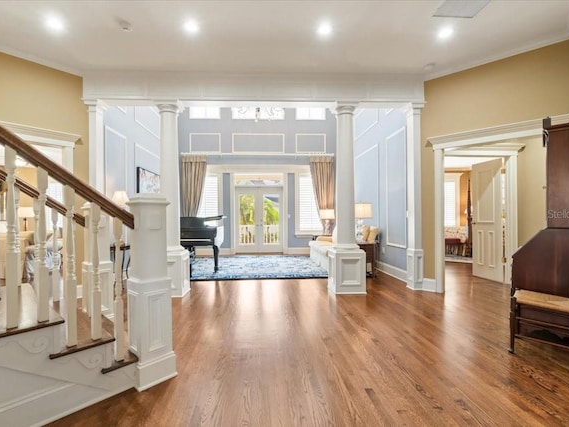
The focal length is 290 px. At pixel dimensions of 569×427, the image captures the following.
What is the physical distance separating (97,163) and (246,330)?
3164mm

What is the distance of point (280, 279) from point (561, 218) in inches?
144

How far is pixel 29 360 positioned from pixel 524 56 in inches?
213

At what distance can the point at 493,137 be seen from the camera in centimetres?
387

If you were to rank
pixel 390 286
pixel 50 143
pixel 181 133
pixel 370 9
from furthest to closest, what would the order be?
1. pixel 181 133
2. pixel 390 286
3. pixel 50 143
4. pixel 370 9

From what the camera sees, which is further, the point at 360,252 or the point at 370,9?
the point at 360,252

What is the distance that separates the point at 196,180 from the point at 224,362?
6.30m

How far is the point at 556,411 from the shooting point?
171 centimetres

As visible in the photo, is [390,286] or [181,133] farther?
[181,133]

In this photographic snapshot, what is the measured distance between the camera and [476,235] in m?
5.30

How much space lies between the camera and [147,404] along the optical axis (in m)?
1.71

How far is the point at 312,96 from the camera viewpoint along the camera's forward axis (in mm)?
4221

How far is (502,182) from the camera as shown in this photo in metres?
4.81

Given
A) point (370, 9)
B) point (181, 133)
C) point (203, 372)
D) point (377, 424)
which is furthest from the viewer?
point (181, 133)

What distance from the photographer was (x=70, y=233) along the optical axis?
1.65 m

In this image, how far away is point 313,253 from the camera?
685 cm

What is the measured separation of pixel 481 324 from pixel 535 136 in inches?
95.1

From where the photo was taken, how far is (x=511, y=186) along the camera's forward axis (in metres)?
4.71

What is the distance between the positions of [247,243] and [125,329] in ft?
18.9

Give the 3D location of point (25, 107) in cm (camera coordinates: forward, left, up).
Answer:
(355, 321, 131)

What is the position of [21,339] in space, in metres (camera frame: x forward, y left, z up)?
(1.44, 1.32, -0.63)

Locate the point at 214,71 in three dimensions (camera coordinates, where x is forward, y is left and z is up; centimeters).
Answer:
(408, 99, 199)
